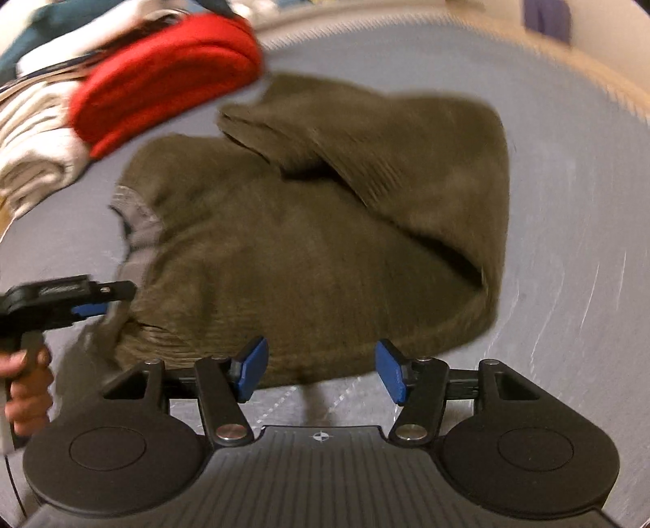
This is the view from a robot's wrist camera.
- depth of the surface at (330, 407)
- 0.19m
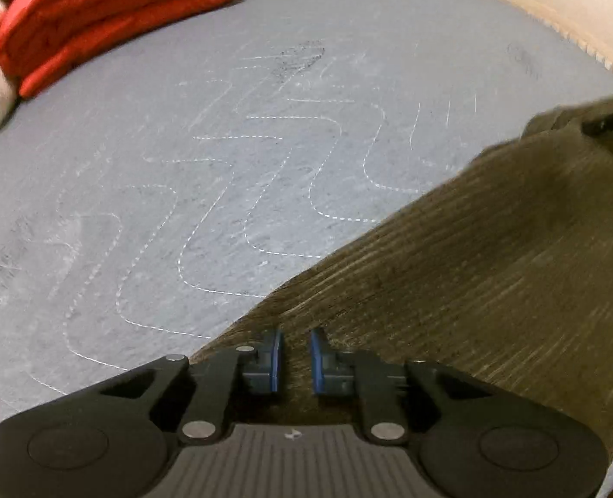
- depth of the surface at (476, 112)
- 0.32m
